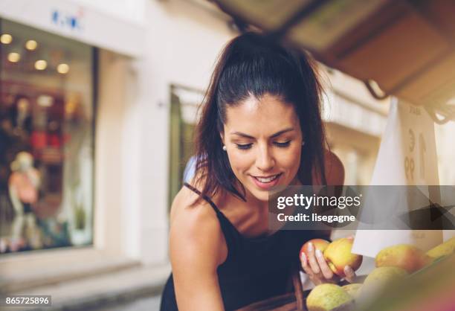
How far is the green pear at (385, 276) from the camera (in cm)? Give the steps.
Edge pixels: (364, 280), (407, 273)
True span ≈ 10.8 cm
Span in pixels = sqrt((407 - 364)^2 + (280 - 273)^2) = 44 px
Focal length ≈ 500 px
Depth = focal length * true span / span in pixels = 500 * 10.8 / 44 = 122.7 cm
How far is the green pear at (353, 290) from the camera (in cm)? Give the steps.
Edge pixels: (341, 287), (361, 287)
True span ≈ 5.0 cm
Span in pixels = 361 - 341 = 20 px
Depth = focal length * true span / span in pixels = 500 * 5.0 / 20 = 125.0 cm
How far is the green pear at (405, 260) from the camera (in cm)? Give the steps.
Edge pixels: (377, 253), (428, 261)
True span ≈ 13.1 cm
Span in pixels = sqrt((428 - 377)^2 + (261 - 253)^2) = 52 px
Depth = focal length * true span / span in pixels = 500 * 13.1 / 52 = 126.0 cm
